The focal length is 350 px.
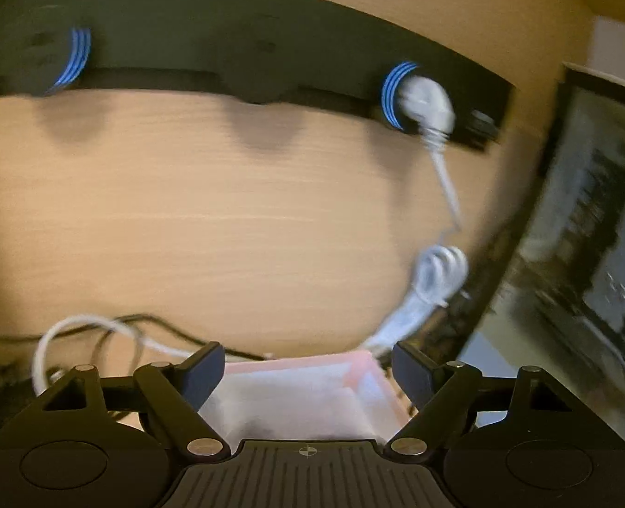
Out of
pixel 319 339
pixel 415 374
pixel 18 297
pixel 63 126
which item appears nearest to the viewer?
pixel 415 374

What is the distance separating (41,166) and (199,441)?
25.9cm

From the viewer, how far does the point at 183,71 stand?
21.0 centimetres

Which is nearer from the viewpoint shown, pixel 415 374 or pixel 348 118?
pixel 415 374

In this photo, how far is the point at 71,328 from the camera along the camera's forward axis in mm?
276

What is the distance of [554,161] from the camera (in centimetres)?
26.8

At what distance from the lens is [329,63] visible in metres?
0.222

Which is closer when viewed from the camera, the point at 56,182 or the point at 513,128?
the point at 56,182

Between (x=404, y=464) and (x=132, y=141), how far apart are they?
0.259 meters

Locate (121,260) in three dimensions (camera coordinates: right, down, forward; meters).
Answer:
(-0.166, 0.005, 0.267)

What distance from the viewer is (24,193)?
0.671ft

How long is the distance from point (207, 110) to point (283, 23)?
0.085 m

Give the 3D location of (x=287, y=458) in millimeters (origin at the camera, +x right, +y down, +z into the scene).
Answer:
(-4, 38, 56)

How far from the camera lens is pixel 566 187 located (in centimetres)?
26.7

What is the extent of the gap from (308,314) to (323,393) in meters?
0.088

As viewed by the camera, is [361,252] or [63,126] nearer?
[63,126]

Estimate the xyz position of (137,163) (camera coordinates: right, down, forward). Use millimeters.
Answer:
(-133, -70, 234)

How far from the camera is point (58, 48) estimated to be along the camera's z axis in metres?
0.138

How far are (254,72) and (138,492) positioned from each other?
0.759ft

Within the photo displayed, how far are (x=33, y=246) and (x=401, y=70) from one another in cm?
34.0

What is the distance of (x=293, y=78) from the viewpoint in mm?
217

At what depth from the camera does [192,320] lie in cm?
32.0

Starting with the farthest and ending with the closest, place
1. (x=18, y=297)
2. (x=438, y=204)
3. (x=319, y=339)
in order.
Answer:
1. (x=319, y=339)
2. (x=438, y=204)
3. (x=18, y=297)
